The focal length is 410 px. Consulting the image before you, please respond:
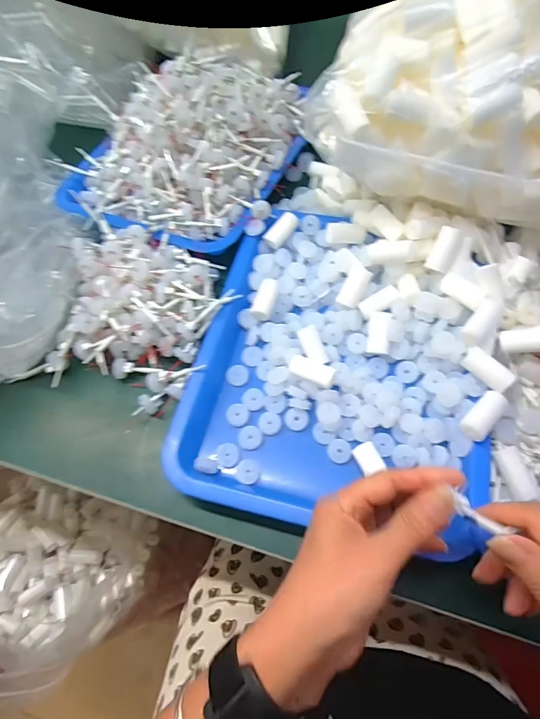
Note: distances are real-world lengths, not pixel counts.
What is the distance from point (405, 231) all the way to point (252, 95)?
262 millimetres

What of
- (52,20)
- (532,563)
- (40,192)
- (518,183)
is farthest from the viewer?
(52,20)

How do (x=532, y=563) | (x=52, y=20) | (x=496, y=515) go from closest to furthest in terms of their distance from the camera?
(x=532, y=563) → (x=496, y=515) → (x=52, y=20)

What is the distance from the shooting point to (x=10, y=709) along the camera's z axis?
904 millimetres

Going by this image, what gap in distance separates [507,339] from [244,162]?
0.343m

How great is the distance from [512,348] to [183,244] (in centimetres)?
34.0

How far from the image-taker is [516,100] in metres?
0.314

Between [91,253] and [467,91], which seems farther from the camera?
[91,253]

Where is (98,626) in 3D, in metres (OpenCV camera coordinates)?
(-0.258, 0.403, 0.611)

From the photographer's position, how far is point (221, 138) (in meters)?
0.464

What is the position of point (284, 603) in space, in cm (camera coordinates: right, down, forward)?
(0.8, 13.6, 22.6)

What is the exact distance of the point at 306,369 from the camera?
365mm

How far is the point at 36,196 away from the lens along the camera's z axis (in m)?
0.511

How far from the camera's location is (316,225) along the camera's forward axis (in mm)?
460

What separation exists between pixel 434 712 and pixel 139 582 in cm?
45.8

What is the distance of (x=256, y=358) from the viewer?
1.346 ft

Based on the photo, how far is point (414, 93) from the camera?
324 millimetres

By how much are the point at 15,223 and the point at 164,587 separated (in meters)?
0.670

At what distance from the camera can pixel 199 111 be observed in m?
0.444

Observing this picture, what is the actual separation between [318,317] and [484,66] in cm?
24.2

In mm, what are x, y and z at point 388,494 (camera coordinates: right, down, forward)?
(73, 84, 251)

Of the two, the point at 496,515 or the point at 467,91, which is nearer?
the point at 496,515

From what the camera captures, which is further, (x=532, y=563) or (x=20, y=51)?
(x=20, y=51)
